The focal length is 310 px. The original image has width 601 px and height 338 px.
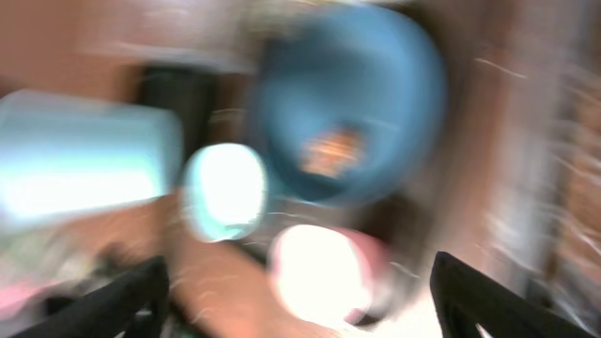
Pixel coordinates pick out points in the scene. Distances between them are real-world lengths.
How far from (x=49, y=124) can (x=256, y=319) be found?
0.31 metres

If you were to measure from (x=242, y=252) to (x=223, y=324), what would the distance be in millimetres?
107

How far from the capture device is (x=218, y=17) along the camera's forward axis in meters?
0.43

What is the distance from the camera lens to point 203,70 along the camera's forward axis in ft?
1.69

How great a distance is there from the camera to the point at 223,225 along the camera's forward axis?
416mm

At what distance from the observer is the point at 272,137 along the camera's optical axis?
0.37 meters

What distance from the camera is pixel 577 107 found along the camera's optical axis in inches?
8.68

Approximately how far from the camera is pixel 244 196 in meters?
0.41

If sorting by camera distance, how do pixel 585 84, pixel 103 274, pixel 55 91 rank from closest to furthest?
pixel 585 84 < pixel 103 274 < pixel 55 91

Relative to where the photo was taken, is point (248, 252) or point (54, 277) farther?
point (54, 277)

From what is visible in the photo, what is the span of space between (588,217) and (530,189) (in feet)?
0.13

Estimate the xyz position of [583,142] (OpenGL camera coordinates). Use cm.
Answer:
(20.4, 1.8, -21.5)

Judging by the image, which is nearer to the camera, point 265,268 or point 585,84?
point 585,84

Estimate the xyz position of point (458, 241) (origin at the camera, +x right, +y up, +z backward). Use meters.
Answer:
(0.140, -0.065, -0.264)

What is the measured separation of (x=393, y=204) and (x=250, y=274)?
21.4 cm

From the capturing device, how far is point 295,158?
37.0 centimetres

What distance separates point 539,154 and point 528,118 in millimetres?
31

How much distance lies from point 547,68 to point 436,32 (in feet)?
0.33

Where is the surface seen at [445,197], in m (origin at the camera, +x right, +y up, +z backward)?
(0.133, -0.027, -0.274)

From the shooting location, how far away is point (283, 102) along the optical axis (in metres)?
0.38

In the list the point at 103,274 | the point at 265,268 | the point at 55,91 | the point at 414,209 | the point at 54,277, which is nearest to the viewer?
the point at 414,209

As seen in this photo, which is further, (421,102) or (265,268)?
(265,268)

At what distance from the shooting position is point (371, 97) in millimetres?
328
